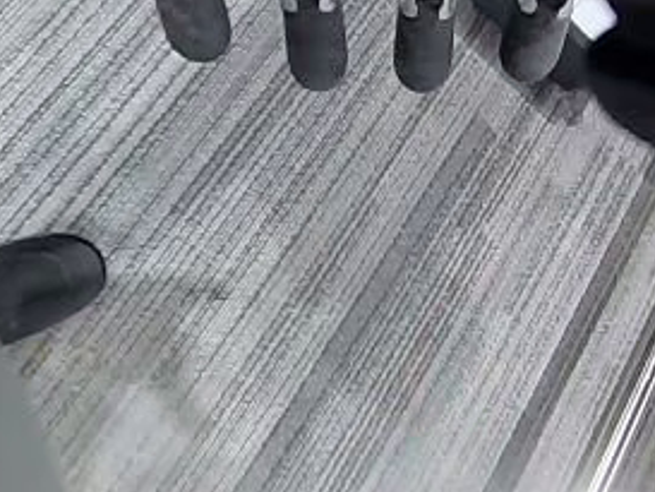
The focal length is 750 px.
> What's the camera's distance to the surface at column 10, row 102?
About 56.8 cm
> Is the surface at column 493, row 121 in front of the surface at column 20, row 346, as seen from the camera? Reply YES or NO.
NO
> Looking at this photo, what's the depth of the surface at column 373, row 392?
About 63.9 cm
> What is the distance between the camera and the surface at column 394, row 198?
About 65.4 cm
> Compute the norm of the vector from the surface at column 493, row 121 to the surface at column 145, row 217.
About 32.3 cm
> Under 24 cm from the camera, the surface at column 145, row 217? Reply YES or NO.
NO
